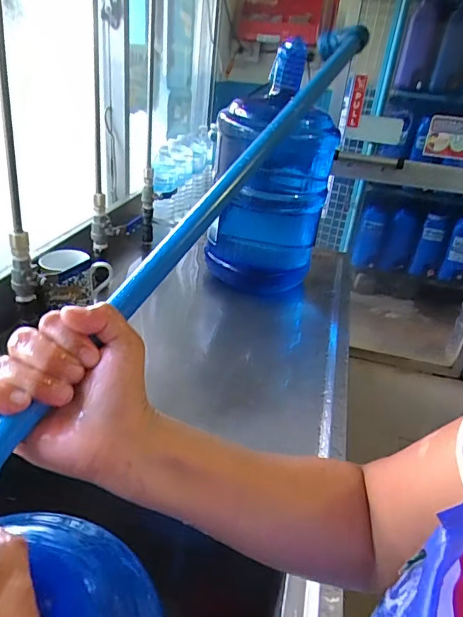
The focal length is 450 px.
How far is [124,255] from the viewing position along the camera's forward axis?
3.711 ft

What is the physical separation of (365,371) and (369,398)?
156 millimetres

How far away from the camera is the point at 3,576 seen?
265mm

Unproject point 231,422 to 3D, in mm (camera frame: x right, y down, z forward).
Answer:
(-1, 171, 678)

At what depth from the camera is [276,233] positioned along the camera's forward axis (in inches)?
43.28

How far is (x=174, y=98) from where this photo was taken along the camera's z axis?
1.473 metres

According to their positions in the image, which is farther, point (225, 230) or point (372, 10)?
point (372, 10)

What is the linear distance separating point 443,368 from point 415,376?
0.132 meters

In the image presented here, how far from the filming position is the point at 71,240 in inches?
36.52

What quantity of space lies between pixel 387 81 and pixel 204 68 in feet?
3.657

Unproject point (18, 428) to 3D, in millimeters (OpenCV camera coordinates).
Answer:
(-124, 69, 261)

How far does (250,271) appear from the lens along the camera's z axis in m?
0.995

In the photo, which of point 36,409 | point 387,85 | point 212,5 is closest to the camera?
point 36,409

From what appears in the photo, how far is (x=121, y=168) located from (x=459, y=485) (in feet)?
3.871

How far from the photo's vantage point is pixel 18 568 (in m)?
0.272

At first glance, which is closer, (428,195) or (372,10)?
(372,10)

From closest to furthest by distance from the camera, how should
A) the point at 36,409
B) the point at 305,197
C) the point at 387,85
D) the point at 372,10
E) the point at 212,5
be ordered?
the point at 36,409
the point at 305,197
the point at 212,5
the point at 372,10
the point at 387,85

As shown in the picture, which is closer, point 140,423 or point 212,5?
point 140,423

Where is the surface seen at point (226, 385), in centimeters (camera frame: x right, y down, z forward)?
(-0.8, 12.8, 74.5)

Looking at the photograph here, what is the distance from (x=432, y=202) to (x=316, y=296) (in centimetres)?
194.3

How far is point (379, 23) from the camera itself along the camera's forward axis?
83.89 inches

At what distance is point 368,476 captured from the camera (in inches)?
13.86

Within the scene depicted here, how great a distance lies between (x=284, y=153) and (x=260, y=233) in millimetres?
278
